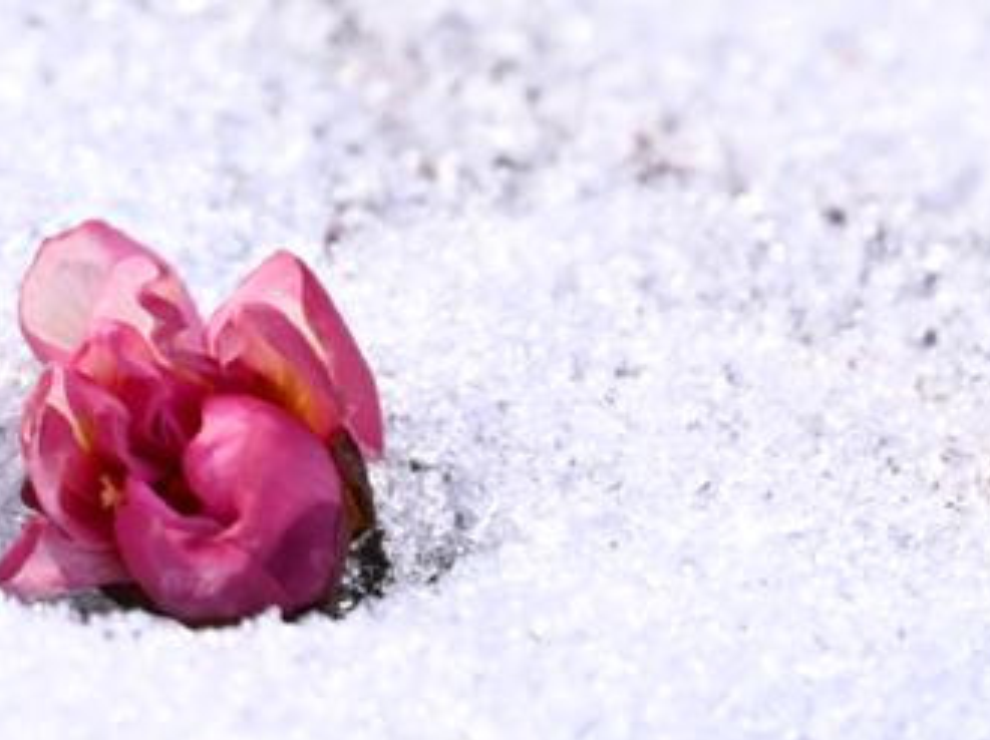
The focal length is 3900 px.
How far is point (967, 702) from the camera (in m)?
0.22
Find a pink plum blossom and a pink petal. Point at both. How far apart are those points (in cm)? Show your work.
Pink plum blossom: pixel (188, 434), depth ≈ 22.0 cm
Pink petal: pixel (239, 518), depth ≈ 21.5 cm
Gap across the image ≈ 0.6 cm
Depth gap = 22.0 - 21.5 = 0.5 cm
Straight-line distance = sqrt(gap across the image^2 + depth gap^2) = sqrt(0.6^2 + 0.5^2) = 0.8 cm
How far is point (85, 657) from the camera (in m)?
0.21
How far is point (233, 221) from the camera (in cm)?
26.8
